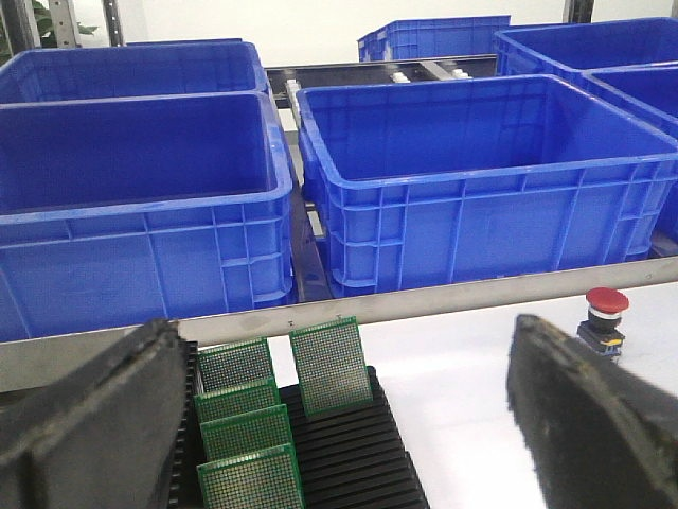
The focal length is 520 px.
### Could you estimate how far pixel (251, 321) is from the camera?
58.6 centimeters

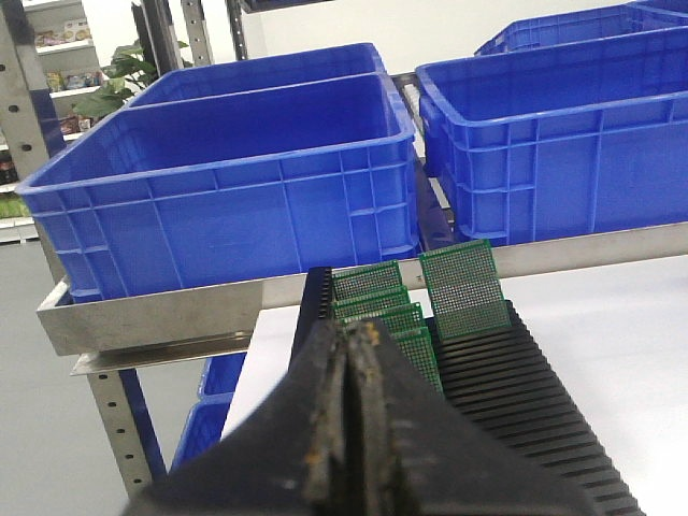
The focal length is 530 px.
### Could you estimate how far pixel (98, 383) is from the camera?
78.3 centimeters

